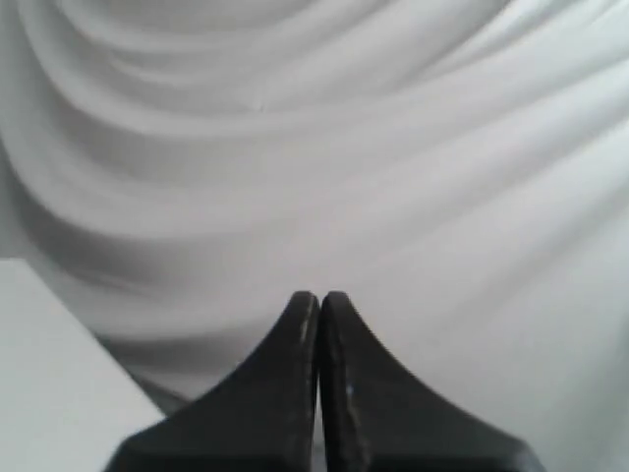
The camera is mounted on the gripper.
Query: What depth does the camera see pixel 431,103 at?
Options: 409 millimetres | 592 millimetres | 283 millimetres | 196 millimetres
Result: 592 millimetres
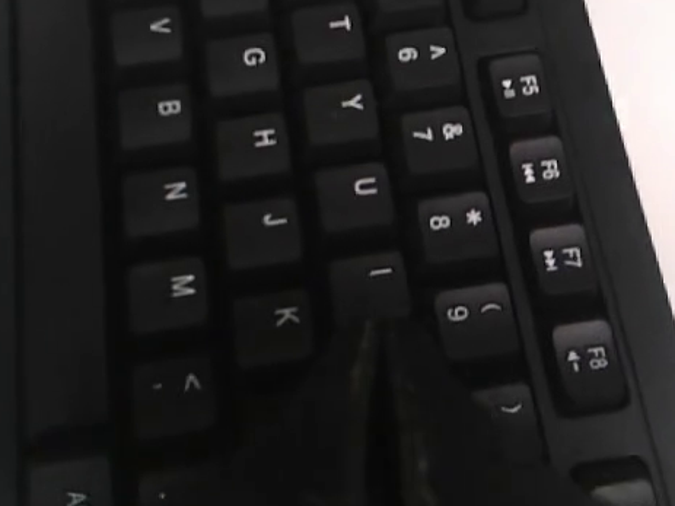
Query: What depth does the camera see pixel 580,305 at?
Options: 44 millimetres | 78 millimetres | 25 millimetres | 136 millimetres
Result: 136 millimetres
